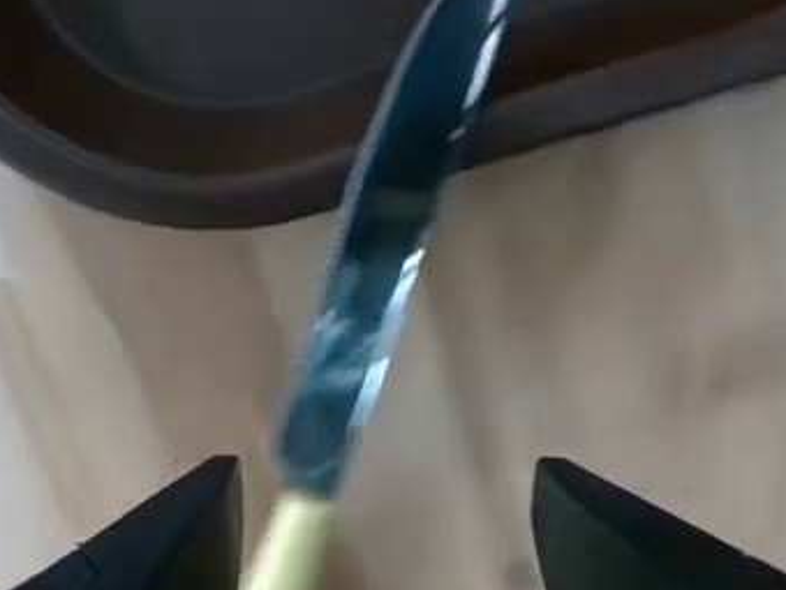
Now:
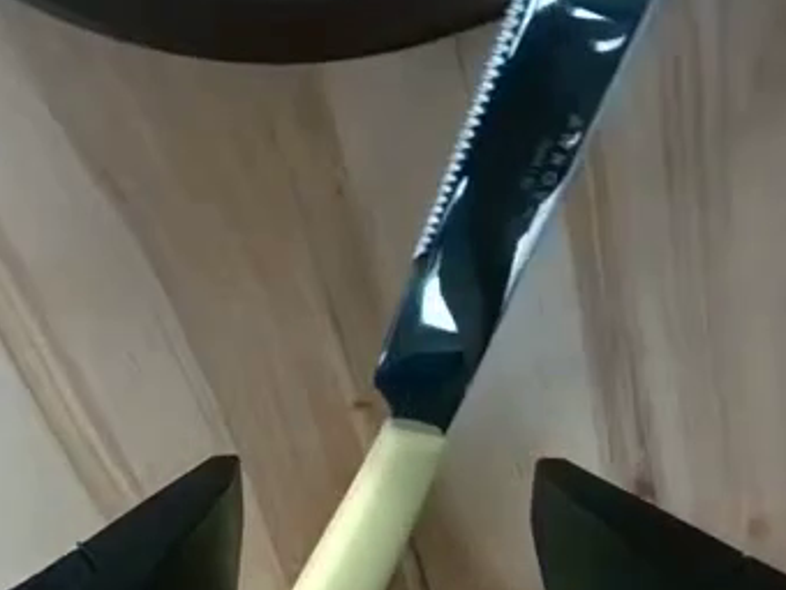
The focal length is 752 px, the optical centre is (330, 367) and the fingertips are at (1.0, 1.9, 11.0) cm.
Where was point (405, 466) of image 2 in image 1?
[303, 525]
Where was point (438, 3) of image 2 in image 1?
[319, 187]
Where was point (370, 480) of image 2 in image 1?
[275, 537]
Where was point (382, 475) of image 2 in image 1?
[285, 532]
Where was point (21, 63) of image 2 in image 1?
[52, 221]
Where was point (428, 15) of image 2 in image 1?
[314, 195]
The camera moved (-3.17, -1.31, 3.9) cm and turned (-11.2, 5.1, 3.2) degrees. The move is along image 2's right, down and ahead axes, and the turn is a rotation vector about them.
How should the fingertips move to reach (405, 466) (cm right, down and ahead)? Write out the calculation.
Match in image 1: (303, 525)
Lens distortion: small
Without the rotation = (303, 525) rotated by (11.2, -5.1, -3.2) degrees = (241, 379)
Shift in x = 241 - 405 = -164 px
Pixels from centre = 241 - 330 = -89 px
Depth = (focal length × move right - pixels from centre × move ahead) / shift = (752 × (-3.17) - (-89) × 3.9) / (-164) = (-2383.84 - (-347.1)) / (-164) = -2036.74 / (-164) = 12.4 cm
Right of the camera = (x - centre x) × depth / focal length = (405 - 330) × 12.4 / 752 = 1.2 cm
Down from the camera = (y - centre y) × depth / focal length = (466 - 367) × 12.4 / 752 = 1.6 cm
Offset = (right, down, depth) - fingertips = (1.2, 1.6, 12.4) - (1.0, 1.9, 11.0) = (0.2, -0.3, 1.4) cm
Between the fingers? maybe
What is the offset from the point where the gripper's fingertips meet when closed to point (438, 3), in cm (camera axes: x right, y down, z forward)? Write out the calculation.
Match in image 1: (319, 187)
Lens distortion: small
Without the rotation = (319, 187) rotated by (11.2, -5.1, -3.2) degrees = (233, 23)
Shift in x = 233 - 438 = -205 px
Pixels from centre = 233 - 330 = -97 px
Depth = (focal length × move right - pixels from centre × move ahead) / shift = (752 × (-3.17) - (-97) × 3.9) / (-205) = (-2383.84 - (-378.3)) / (-205) = -2005.54 / (-205) = 9.8 cm
Right of the camera = (x - centre x) × depth / focal length = (438 - 330) × 9.8 / 752 = 1.4 cm
Down from the camera = (y - centre y) × depth / focal length = (3 - 367) × 9.8 / 752 = -4.7 cm
Offset = (right, down, depth) - fingertips = (1.4, -4.7, 9.8) - (1.0, 1.9, 11.0) = (0.4, -6.6, -1.2) cm
Between the fingers? no
